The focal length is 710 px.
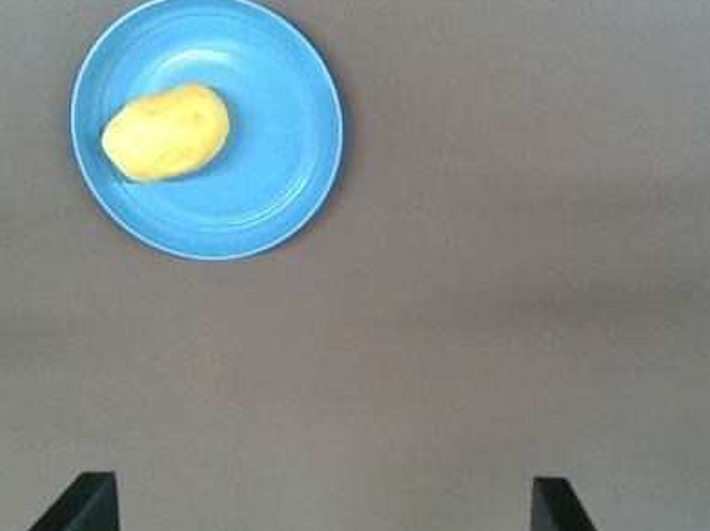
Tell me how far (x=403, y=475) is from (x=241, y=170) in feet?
1.009

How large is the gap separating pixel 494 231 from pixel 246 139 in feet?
0.690

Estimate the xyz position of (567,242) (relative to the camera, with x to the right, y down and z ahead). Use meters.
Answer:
(0.174, -0.019, 0.574)

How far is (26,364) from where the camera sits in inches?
23.66

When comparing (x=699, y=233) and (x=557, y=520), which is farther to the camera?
(x=699, y=233)

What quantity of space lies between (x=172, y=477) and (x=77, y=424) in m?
0.094

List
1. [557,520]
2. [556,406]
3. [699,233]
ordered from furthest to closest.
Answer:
1. [556,406]
2. [699,233]
3. [557,520]

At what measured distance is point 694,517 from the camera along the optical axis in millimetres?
657

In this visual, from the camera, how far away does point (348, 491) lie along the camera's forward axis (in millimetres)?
643

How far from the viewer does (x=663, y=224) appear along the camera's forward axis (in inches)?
22.44

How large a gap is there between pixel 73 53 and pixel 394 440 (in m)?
0.411

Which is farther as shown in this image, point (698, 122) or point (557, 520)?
point (698, 122)

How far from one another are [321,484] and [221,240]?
0.244 meters

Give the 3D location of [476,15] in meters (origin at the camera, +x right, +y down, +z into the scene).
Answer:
(0.091, -0.188, 0.519)

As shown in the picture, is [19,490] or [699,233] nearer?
[699,233]

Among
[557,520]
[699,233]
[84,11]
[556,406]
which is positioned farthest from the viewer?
[556,406]

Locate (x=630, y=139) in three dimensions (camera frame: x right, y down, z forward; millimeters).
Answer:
(219, -101, 549)

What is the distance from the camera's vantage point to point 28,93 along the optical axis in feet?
1.748

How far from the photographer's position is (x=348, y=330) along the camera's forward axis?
0.595 meters

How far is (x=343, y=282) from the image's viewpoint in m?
0.582

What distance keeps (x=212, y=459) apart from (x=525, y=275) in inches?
12.45

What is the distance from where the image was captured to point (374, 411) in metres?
0.618

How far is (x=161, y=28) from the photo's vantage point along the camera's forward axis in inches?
20.10
